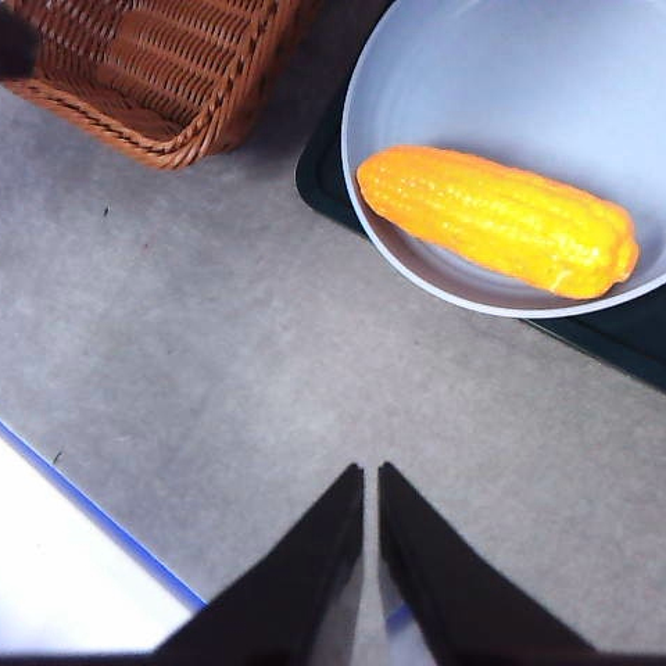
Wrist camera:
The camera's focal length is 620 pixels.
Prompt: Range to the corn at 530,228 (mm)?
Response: 261 millimeters.

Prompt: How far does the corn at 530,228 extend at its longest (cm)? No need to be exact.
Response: 14 centimeters.

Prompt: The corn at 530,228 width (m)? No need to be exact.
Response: 0.04 meters.

